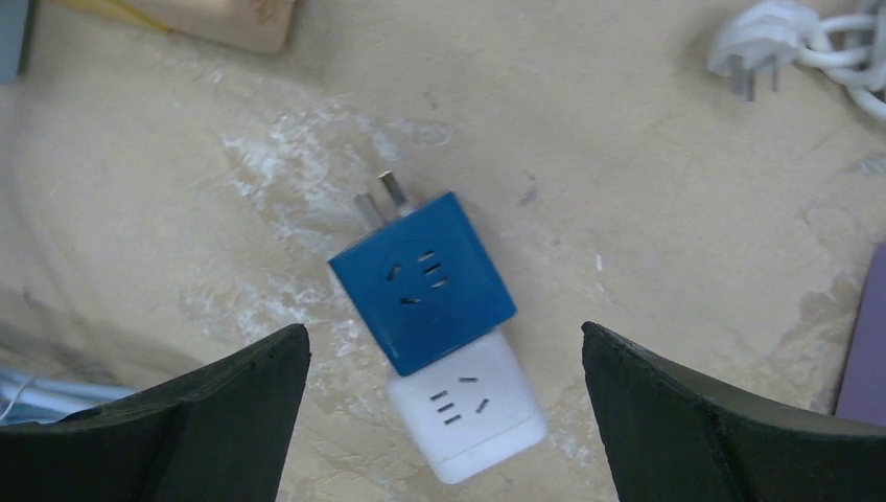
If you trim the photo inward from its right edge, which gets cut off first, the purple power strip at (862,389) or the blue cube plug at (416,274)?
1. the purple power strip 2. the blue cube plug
1.
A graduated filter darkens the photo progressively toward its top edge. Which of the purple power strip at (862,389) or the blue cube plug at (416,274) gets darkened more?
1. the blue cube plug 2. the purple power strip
1.
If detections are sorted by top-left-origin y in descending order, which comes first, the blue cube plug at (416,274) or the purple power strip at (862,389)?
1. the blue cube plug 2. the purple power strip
2.
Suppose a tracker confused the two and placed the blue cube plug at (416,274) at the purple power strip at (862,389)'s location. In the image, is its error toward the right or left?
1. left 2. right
2.
